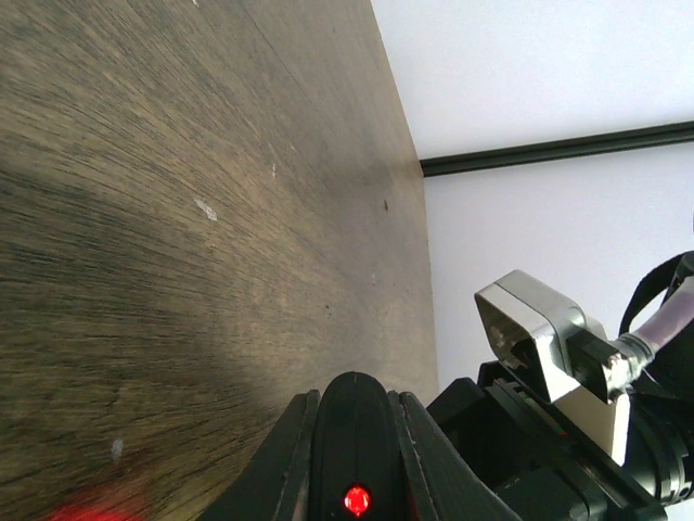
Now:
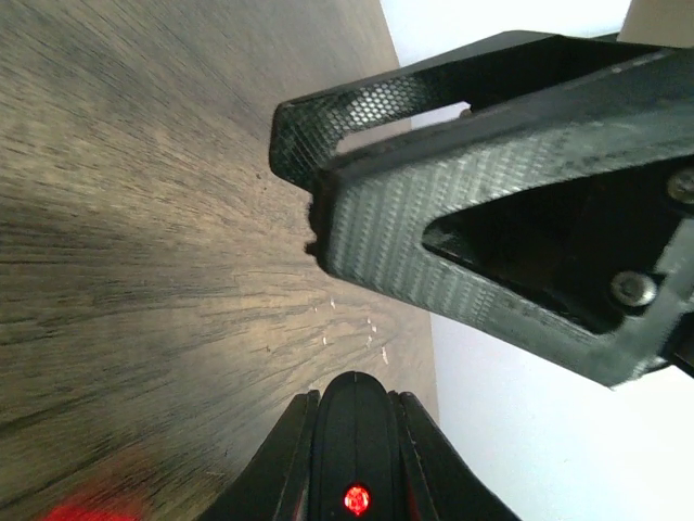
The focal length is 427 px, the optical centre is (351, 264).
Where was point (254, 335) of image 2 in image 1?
hidden
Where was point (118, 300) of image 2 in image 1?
[265, 419]
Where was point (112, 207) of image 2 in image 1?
[264, 360]
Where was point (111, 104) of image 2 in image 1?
[264, 293]
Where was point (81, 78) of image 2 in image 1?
[255, 284]
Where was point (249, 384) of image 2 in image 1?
hidden
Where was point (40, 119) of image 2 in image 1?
[241, 318]
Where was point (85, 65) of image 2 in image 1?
[256, 275]
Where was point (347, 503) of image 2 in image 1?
moved
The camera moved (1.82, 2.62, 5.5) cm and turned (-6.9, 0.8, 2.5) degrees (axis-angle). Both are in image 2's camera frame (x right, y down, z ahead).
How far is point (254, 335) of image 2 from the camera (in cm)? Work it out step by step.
Same point in image 1: hidden, so can't triangulate
Depth ≈ 13.3 cm
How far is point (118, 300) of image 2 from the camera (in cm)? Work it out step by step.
Same point in image 1: (265, 419)
Lens distortion: small
With the camera's turn undone = (265, 419) rotated by (6.9, -0.8, -2.5) degrees = (267, 367)
Parallax in x = 267 - 118 = 149 px
Pixels from centre = 267 - 351 = -84 px
Depth = (focal length × move right - pixels from centre × move ahead) / parallax = (427 × 1.82 - (-84) × 5.5) / 149 = (777.14 - (-462)) / 149 = 1239.14 / 149 = 8.3 cm
